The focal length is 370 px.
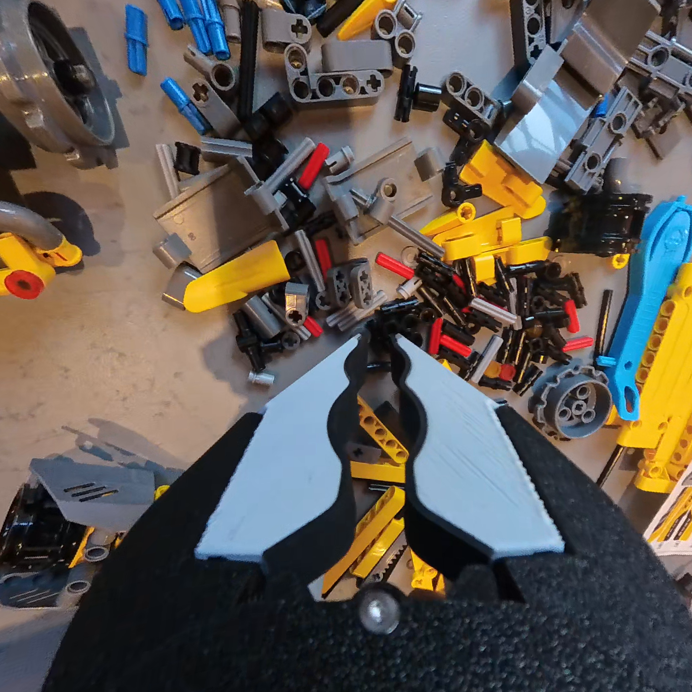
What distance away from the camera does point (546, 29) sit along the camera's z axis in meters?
0.133

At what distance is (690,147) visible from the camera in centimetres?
15.2

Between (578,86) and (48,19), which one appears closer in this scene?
(48,19)

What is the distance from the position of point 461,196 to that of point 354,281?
0.054m

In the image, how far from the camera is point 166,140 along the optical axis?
0.136m

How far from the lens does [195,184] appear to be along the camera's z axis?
0.429 feet

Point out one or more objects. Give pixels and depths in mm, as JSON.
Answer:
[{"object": "grey toothed wheel hub", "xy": [570, 403], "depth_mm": 164}, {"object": "desk", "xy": [63, 365], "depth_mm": 150}]

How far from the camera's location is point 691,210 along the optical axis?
5.91 inches

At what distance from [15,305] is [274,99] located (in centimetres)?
11.4

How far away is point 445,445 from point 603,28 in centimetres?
14.7

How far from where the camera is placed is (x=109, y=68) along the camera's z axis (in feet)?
0.428

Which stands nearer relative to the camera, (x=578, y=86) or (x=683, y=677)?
(x=683, y=677)

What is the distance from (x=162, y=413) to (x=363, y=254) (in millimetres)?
105

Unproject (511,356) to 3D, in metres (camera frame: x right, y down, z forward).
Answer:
(0.078, 0.005, 0.164)

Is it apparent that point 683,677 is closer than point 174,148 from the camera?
Yes

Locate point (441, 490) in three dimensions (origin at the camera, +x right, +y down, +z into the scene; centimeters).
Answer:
(2.0, 3.0, 7.0)

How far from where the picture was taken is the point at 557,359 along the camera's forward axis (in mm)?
167

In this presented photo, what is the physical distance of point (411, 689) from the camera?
0.040 meters
